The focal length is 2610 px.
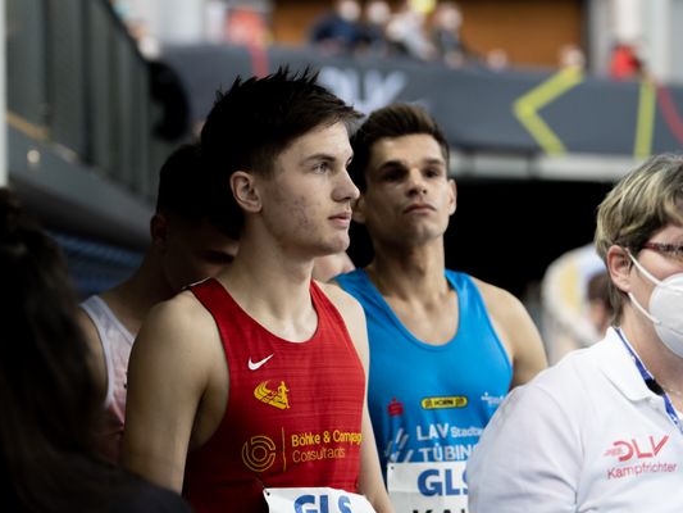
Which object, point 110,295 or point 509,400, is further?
point 110,295

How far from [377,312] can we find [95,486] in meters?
3.64

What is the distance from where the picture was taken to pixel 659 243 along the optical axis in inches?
209

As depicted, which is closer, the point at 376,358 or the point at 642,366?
the point at 642,366

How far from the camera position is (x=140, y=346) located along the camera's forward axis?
4783mm

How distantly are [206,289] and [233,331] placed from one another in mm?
174

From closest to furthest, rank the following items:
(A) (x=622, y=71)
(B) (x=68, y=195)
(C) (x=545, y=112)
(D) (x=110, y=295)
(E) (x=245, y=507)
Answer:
(E) (x=245, y=507) < (D) (x=110, y=295) < (B) (x=68, y=195) < (C) (x=545, y=112) < (A) (x=622, y=71)

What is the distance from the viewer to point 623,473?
4.97 metres

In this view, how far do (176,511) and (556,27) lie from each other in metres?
43.2

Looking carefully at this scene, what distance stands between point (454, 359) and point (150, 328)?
194 centimetres

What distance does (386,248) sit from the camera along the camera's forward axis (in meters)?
6.99

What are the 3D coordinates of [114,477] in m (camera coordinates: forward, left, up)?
(3.22, 0.28, -0.27)

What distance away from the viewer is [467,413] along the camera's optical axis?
6545mm

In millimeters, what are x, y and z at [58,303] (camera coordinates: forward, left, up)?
(3213, 349, -58)

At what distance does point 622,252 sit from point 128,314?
49.3 inches

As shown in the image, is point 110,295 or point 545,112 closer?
point 110,295

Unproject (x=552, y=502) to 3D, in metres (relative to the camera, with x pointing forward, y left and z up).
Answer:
(4.86, -0.39, -0.46)

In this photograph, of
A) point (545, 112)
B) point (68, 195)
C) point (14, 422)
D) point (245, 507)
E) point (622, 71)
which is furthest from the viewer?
point (622, 71)

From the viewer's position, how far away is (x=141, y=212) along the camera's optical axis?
19.0m

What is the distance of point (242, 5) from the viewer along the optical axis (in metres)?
33.4

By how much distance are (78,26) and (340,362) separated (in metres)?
9.87

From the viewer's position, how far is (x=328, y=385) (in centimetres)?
505

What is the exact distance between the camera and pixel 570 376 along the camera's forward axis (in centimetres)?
517
